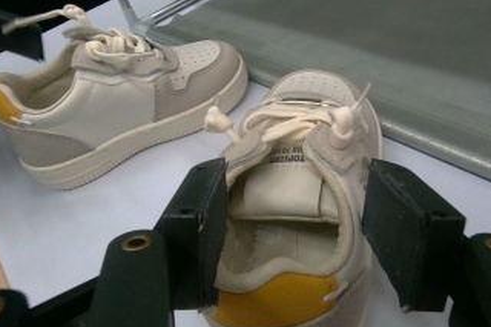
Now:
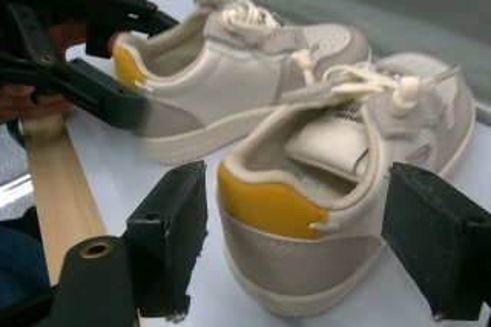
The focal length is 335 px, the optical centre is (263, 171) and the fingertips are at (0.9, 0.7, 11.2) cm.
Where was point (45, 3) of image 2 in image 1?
out of view
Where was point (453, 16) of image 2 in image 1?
[355, 31]
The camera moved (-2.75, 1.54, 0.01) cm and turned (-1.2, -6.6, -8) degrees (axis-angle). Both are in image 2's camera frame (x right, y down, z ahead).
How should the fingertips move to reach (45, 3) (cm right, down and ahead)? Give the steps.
In image 1: out of view, so can't triangulate
Estimated depth ≈ 20.1 cm
Right of the camera ≈ -13.2 cm
Down from the camera ≈ -10.2 cm
Offset = (right, down, depth) - fingertips = (-13.2, -10.2, 20.1) - (0.9, 0.7, 11.2) = (-14.1, -10.9, 8.9) cm
Is that point where the fingertips would close? no
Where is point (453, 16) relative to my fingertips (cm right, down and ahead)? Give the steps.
In image 1: (355, 31)
Lens distortion: small
With the camera's turn undone = (355, 31) rotated by (1.2, 6.6, 8) degrees = (419, 34)
Parallax in x = 419 - 453 = -34 px
Pixels from centre = 419 - 263 = 156 px
Depth = (focal length * move right - pixels from centre * move ahead) / parallax = (335 * (-2.75) - 156 * 0.01) / (-34) = (-921.25 - 1.56) / (-34) = -922.81 / (-34) = 27.1 cm
Right of the camera ≈ 15.6 cm
Down from the camera ≈ -12.7 cm
Offset = (right, down, depth) - fingertips = (15.6, -12.7, 27.1) - (0.9, 0.7, 11.2) = (14.7, -13.4, 15.9) cm
Is that point where the fingertips would close? no
